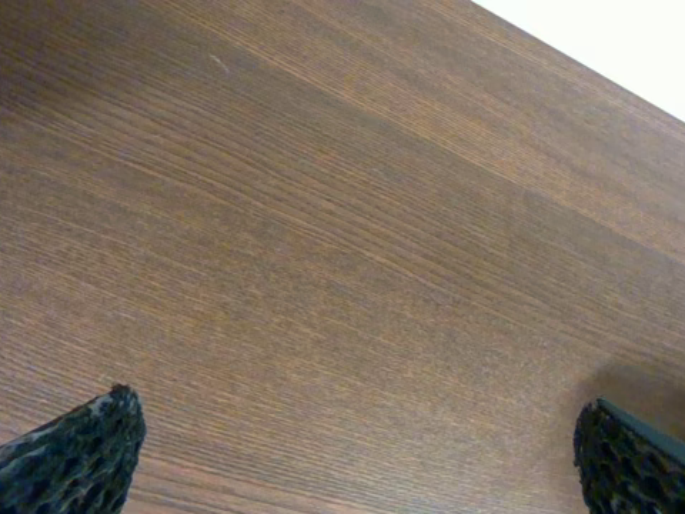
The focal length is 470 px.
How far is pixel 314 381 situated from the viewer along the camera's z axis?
0.890 feet

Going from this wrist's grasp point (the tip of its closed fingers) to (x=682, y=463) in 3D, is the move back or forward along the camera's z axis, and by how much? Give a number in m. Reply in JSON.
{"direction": "back", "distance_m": 0.029}

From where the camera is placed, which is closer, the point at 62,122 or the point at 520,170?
the point at 62,122

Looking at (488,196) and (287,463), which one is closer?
(287,463)

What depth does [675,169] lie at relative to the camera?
398 millimetres

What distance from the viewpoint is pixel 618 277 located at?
1.150ft

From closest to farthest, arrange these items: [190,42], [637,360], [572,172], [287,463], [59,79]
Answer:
[287,463], [59,79], [190,42], [637,360], [572,172]

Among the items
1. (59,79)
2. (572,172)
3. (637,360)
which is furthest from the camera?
(572,172)

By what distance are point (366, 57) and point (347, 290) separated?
17.5 centimetres

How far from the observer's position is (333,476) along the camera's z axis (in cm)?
26.0

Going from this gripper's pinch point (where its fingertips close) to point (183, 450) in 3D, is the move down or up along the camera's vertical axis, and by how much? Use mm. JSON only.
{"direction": "down", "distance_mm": 67}

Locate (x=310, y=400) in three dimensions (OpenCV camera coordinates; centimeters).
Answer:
(-1.8, 8.3, 26.8)

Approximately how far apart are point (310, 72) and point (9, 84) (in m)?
0.177

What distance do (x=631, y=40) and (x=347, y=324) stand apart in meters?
0.339

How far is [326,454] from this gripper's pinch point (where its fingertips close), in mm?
185

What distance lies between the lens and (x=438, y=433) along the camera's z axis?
0.926ft

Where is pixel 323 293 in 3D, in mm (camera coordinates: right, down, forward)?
(-12, 22, 286)

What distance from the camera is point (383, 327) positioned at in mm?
291

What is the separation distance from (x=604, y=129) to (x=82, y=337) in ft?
1.365

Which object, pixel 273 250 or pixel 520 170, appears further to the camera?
pixel 520 170

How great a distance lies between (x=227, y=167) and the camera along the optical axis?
0.291 m

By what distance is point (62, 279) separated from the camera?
0.824ft

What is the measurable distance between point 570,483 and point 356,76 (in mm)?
315

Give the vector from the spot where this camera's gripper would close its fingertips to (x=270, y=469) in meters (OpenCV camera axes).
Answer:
(-0.043, 0.081, 0.158)

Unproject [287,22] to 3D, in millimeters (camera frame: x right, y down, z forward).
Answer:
(-39, -166, 329)

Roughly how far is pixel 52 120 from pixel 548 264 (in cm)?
33.5

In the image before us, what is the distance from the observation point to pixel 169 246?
0.270m
